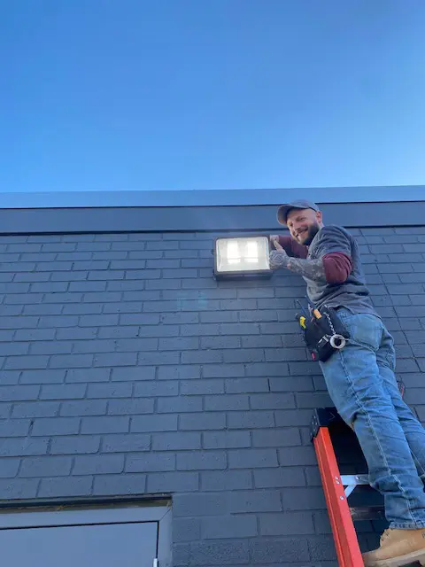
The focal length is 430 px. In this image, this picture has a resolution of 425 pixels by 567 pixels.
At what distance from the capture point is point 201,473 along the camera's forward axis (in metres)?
2.45

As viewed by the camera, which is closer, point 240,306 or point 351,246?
point 351,246

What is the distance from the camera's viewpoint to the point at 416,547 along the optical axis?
64.1 inches

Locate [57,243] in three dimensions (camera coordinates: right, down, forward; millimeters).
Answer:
(-1317, -344, 3643)

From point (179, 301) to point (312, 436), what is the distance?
137 cm

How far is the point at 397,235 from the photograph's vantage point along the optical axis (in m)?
3.81

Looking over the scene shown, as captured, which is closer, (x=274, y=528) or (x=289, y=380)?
(x=274, y=528)

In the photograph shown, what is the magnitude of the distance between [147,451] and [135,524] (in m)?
0.38

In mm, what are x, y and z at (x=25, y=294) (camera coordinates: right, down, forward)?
(-1452, 86, 3312)

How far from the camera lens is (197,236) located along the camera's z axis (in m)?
3.70

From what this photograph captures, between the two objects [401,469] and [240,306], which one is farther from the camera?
[240,306]

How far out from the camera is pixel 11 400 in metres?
2.74

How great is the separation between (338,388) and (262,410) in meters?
0.71

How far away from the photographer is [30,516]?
91.3 inches

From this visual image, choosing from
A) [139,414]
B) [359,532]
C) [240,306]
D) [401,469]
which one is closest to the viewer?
[401,469]

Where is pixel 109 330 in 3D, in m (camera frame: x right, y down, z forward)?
(-0.75, 0.34, 3.10)

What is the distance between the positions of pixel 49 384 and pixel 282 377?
154 centimetres

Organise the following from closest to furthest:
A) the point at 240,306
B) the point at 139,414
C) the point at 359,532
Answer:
1. the point at 359,532
2. the point at 139,414
3. the point at 240,306

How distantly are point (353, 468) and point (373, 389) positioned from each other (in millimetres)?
737

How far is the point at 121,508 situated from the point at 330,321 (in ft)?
5.03

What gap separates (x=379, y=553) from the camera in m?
1.76

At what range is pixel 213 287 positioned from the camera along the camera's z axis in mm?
3369

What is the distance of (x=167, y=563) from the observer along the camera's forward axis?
7.11 ft
